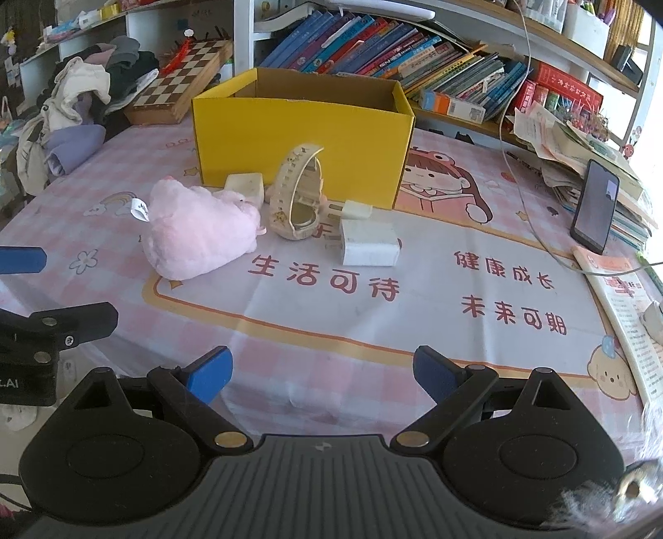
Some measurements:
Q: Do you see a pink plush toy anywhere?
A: yes
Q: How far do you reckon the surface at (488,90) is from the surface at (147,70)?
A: 0.826m
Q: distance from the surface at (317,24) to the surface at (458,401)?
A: 0.757m
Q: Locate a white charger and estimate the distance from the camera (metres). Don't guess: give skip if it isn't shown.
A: (369,242), 0.267m
